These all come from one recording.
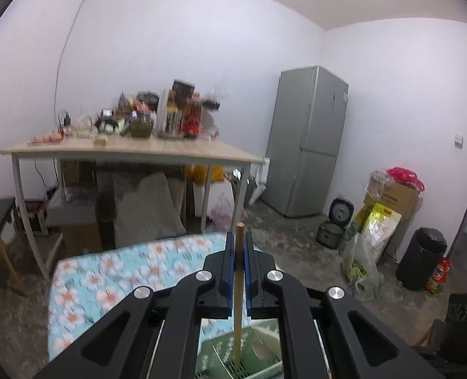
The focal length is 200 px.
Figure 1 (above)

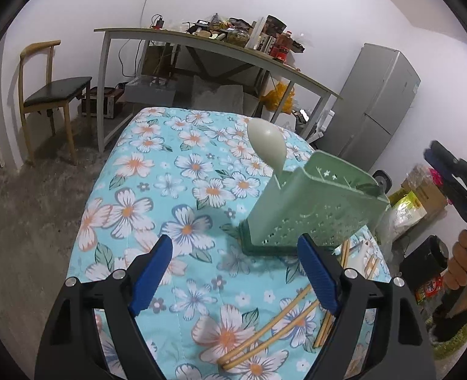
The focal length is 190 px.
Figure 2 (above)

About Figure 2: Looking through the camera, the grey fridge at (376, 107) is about 134 cm away.
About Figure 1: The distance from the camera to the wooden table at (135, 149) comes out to 66 cm.
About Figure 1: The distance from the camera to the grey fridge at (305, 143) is 180 cm.
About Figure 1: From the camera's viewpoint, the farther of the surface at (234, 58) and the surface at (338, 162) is the surface at (338, 162).
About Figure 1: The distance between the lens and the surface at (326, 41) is 207 cm.
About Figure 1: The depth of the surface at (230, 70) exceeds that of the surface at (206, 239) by 130 cm.
